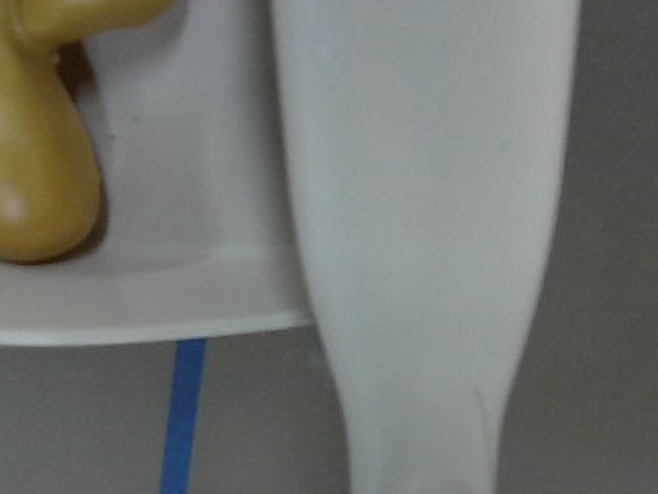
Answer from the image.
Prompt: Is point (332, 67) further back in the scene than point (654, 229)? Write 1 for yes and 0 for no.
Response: 0

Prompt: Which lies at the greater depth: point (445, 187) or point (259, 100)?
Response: Point (259, 100).

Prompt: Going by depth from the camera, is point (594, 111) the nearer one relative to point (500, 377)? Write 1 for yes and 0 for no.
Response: 0

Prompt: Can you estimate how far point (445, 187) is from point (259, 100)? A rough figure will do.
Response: 7 centimetres.

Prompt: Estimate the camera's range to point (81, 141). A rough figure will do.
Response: 17 centimetres.

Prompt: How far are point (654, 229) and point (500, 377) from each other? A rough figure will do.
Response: 8 centimetres.

